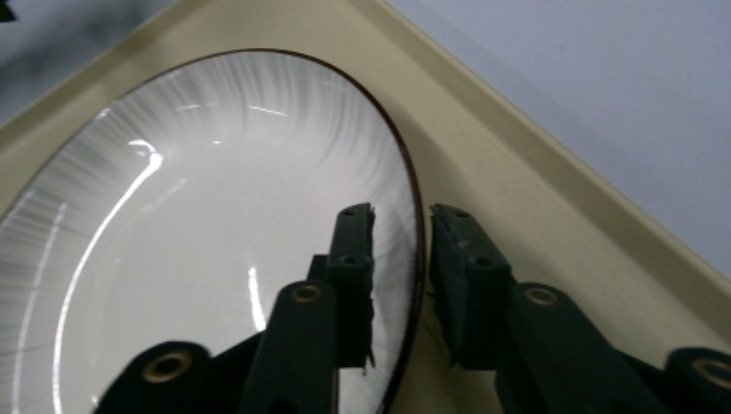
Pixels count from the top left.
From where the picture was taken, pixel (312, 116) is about 5.9 in away.
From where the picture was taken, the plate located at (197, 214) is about 6.5 in away.
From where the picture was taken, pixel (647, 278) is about 4.0 in away.
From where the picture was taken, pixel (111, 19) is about 11.3 in away.
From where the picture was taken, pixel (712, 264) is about 4.0 in away.
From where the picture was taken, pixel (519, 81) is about 5.8 in away.
